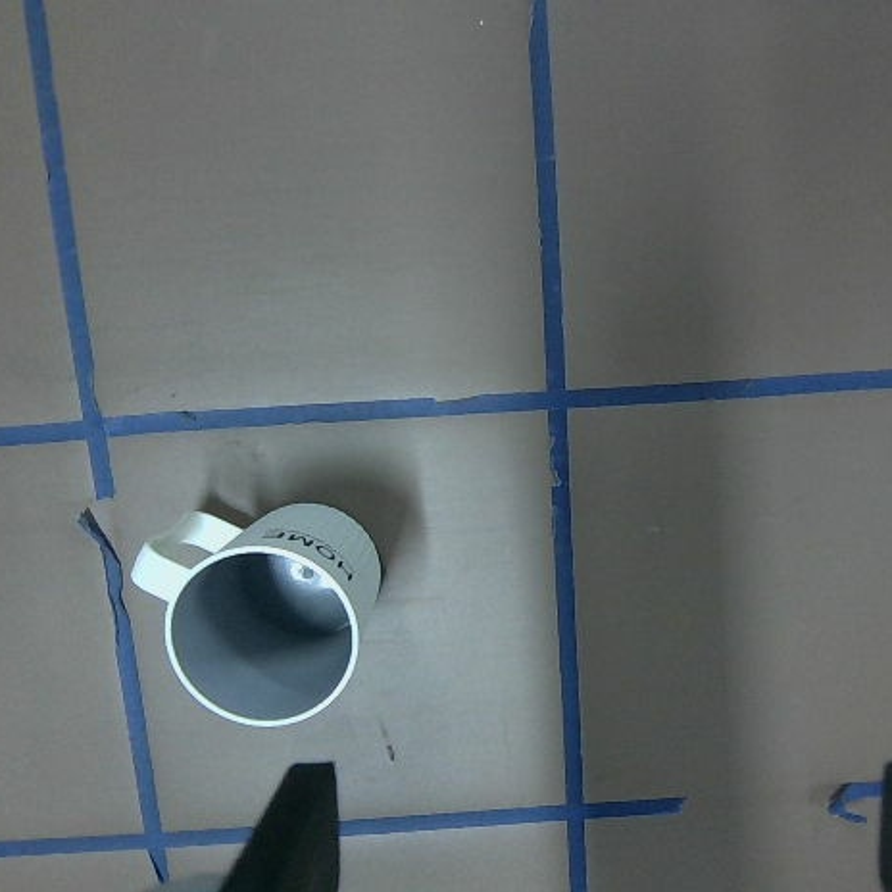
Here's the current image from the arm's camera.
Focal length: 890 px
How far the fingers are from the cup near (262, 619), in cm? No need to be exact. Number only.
35
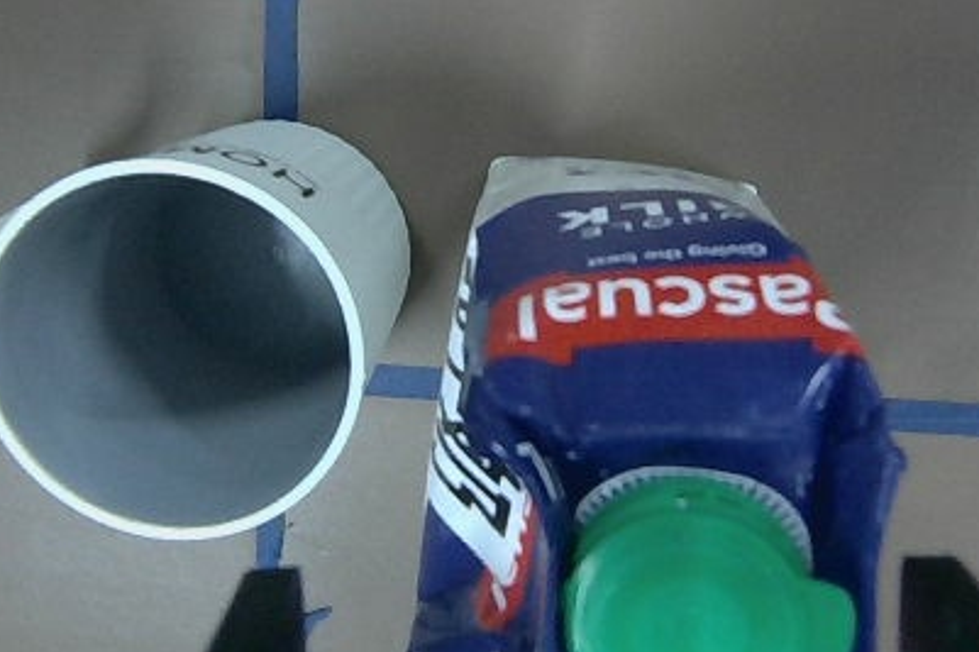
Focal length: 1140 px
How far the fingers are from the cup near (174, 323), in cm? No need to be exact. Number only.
20
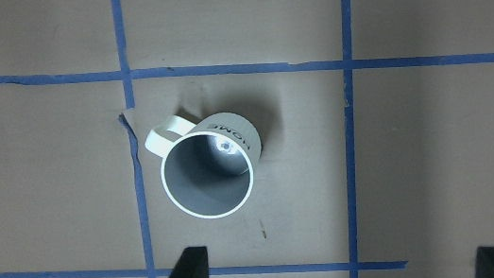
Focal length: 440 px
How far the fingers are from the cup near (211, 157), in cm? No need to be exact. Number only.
35
